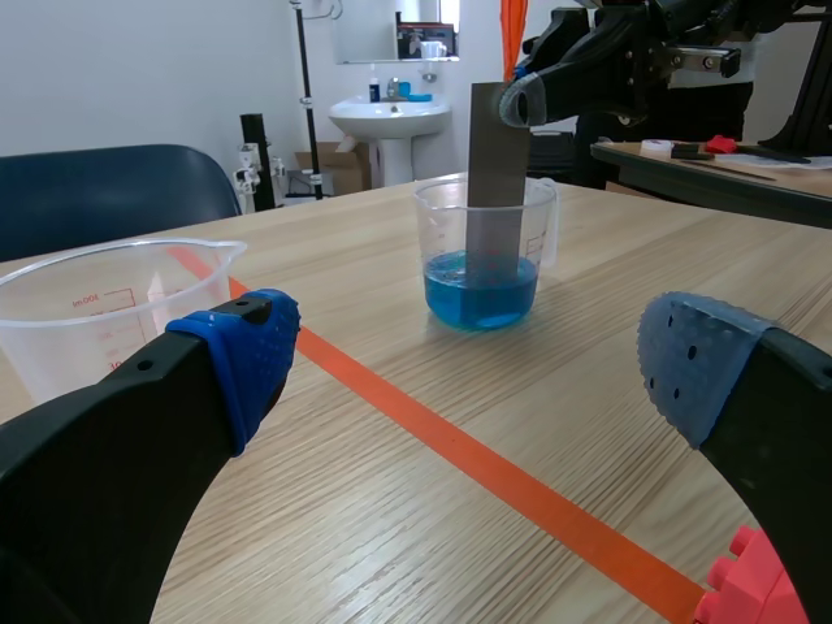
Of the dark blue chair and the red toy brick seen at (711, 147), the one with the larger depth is the red toy brick.
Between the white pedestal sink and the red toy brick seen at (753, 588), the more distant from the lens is the white pedestal sink.
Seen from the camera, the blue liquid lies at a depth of 13 inches.
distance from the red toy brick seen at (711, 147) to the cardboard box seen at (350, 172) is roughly 73 inches
